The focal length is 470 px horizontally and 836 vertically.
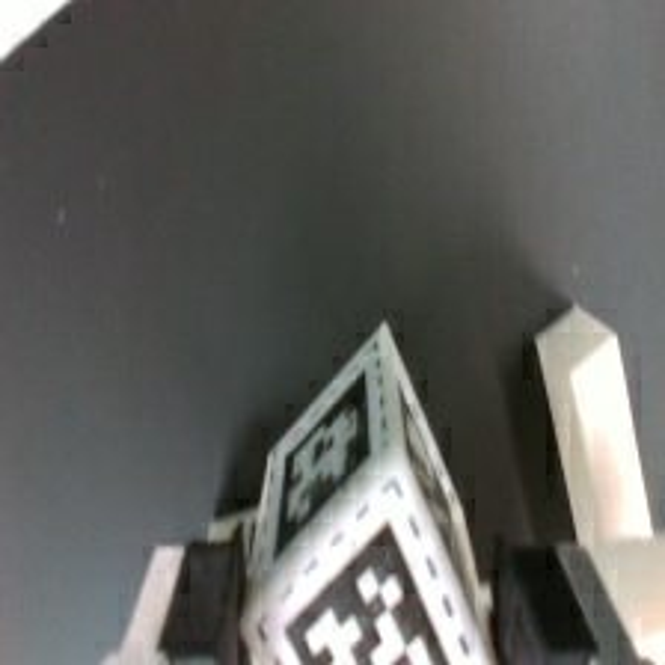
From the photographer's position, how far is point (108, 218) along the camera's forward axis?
7.85 inches

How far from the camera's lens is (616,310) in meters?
0.214

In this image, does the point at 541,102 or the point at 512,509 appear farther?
the point at 512,509

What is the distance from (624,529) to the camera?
0.643ft

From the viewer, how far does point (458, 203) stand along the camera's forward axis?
0.671 ft

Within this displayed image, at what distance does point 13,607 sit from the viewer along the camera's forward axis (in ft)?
0.725

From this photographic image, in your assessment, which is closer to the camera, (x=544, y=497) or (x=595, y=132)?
(x=595, y=132)

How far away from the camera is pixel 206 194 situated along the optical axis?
7.87 inches

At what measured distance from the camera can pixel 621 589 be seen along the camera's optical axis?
141 mm

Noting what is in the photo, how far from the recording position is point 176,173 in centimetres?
19.8

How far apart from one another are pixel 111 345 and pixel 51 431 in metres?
0.036

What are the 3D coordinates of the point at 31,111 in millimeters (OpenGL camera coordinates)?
(-125, 50, -192)

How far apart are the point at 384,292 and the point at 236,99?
7.8 cm

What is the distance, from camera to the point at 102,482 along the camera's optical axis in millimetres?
215

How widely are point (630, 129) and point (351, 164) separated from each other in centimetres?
12.1

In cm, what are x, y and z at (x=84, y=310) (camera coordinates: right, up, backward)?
(-10.9, 0.4, -20.4)

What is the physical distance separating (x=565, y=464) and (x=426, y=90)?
116 mm

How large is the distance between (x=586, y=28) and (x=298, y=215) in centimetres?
12.8

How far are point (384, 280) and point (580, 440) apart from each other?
0.289 ft

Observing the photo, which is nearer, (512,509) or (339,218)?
(339,218)

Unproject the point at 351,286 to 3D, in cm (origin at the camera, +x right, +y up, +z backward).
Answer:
(0.6, 1.0, -20.8)
